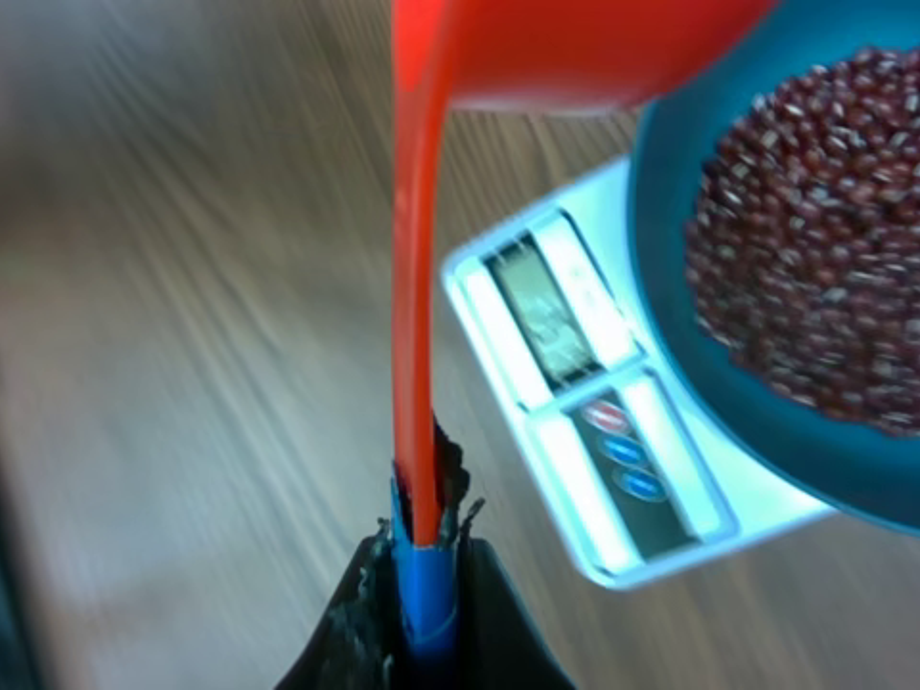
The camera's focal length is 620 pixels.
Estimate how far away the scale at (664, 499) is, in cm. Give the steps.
True size ≈ 15.4 cm
Opposite edges: (518, 218), (715, 557)
Size in the image = √((715 - 518)² + (557 - 218)²) = 392 px
Depth = focal length × true size / size in the image = 620 × 15.4 / 392 = 24.4 cm
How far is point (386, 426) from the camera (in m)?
0.295
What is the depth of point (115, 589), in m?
0.338
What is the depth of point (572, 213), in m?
0.256
